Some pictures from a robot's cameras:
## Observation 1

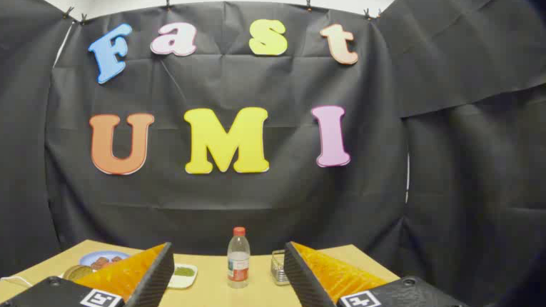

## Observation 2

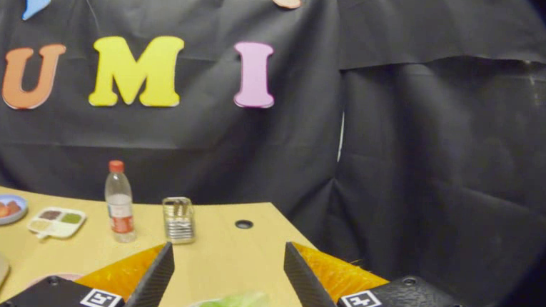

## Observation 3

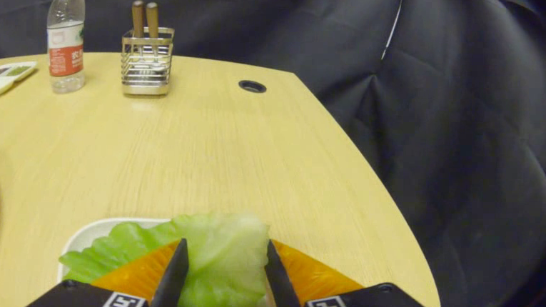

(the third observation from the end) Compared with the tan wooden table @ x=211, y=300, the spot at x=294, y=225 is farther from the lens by 48.4 cm.
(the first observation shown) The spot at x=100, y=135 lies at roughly 82.3 cm from the camera.
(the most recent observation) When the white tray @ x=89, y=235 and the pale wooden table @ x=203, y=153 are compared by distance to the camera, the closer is the white tray.
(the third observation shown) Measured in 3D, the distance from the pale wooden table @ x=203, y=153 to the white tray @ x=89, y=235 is 16.8 cm.
